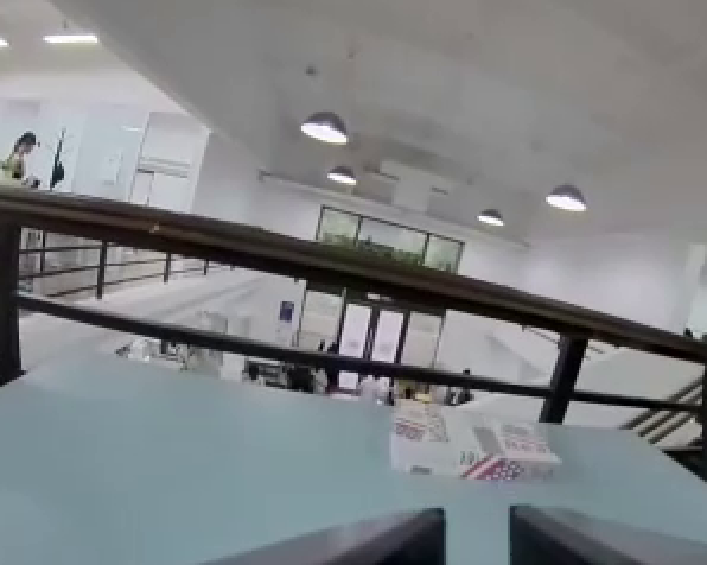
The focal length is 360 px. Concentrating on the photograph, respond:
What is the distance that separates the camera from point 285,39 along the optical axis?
13.713ft

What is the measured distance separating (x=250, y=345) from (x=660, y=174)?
206.26 inches

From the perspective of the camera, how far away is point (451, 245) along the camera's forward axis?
677.4cm

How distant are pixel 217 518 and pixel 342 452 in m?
0.19

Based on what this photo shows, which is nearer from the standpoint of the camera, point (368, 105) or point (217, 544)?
point (217, 544)

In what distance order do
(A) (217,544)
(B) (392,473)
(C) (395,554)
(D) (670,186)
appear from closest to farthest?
(C) (395,554), (A) (217,544), (B) (392,473), (D) (670,186)

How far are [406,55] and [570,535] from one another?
483.8cm

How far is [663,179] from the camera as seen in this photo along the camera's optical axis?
137.72 inches

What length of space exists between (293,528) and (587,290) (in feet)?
19.47

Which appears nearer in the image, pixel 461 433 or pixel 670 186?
pixel 461 433

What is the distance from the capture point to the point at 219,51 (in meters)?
3.69

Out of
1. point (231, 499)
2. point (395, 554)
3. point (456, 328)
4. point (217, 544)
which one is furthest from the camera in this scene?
point (456, 328)

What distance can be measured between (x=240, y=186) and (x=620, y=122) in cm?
579.3

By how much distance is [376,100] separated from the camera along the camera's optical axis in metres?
5.17

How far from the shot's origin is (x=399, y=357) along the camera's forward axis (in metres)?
6.93

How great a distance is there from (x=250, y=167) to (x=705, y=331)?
789.5cm

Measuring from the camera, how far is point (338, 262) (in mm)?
707

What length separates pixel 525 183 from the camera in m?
5.62

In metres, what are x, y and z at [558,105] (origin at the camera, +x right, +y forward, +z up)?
(2.346, 3.793, 2.316)

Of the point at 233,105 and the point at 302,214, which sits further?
the point at 302,214

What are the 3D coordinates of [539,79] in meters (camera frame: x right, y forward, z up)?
(1.926, 3.522, 2.426)

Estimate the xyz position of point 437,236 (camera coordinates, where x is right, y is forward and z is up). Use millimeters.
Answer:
(1568, 6822, 918)

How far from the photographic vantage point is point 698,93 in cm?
235.7
